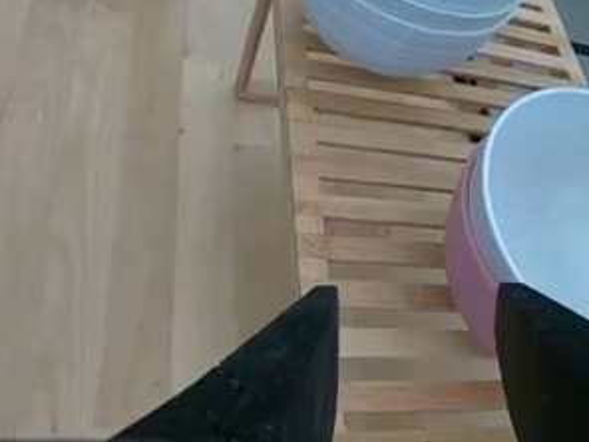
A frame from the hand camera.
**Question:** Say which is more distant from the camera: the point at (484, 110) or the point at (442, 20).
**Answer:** point at (484, 110)

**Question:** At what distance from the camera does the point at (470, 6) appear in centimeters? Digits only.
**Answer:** 34.6

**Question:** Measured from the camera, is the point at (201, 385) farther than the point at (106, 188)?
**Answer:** no

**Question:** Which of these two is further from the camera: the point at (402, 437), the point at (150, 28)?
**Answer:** point at (150, 28)

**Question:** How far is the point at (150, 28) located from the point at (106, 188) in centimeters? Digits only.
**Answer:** 19.3

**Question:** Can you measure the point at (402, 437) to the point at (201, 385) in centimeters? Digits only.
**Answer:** 25.1

